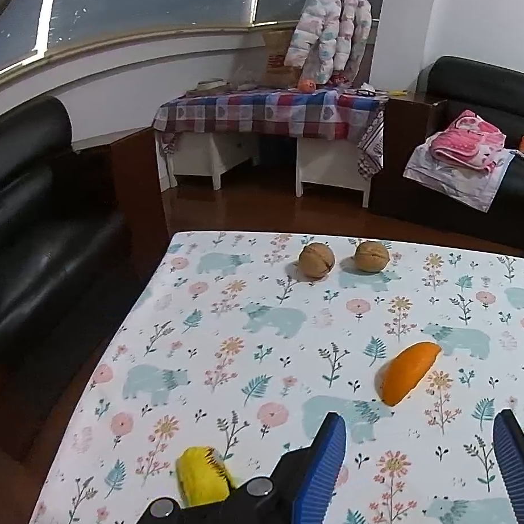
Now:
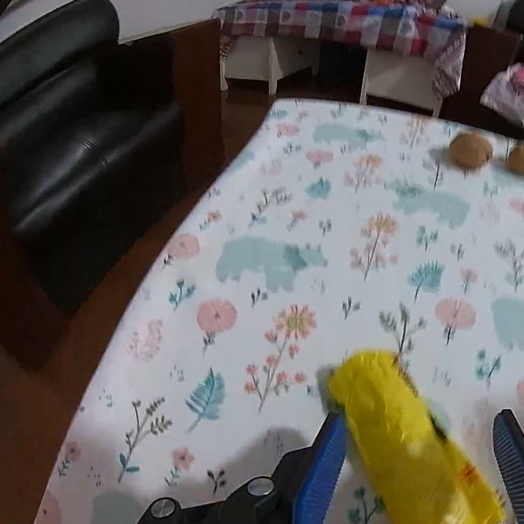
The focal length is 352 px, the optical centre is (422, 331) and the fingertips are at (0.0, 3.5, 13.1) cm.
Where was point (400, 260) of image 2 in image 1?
[238, 375]
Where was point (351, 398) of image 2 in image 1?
[184, 478]
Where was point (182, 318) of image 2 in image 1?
[102, 425]
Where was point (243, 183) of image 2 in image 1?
[142, 319]
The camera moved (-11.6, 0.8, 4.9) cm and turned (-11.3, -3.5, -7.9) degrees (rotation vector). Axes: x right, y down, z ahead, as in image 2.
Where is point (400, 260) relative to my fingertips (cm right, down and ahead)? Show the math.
Match in image 1: (238, 375)
Lens distortion: too large to triangulate
Depth by eye ~ 21.0 cm
Right of the camera = (x - centre x) * depth / focal length = (400 - 422) * 21.0 / 352 = -1.3 cm
Down from the camera = (y - centre y) * depth / focal length = (260 - 331) * 21.0 / 352 = -4.2 cm
From the fingertips = (right, down, depth) - fingertips = (-1.3, -4.2, 21.0) - (0.0, 3.5, 13.1) = (-1.3, -7.7, 7.9) cm
Is that point where the fingertips would close? no
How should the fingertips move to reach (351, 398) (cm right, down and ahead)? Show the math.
Match in image 1: (184, 478)
Lens distortion: too large to triangulate
Depth by eye ~ 13.9 cm
Right of the camera = (x - centre x) * depth / focal length = (351 - 422) * 13.9 / 352 = -2.8 cm
Down from the camera = (y - centre y) * depth / focal length = (398 - 331) * 13.9 / 352 = 2.6 cm
From the fingertips = (right, down, depth) - fingertips = (-2.8, 2.6, 13.9) - (0.0, 3.5, 13.1) = (-2.8, -0.9, 0.8) cm
Is that point where the fingertips would close? maybe
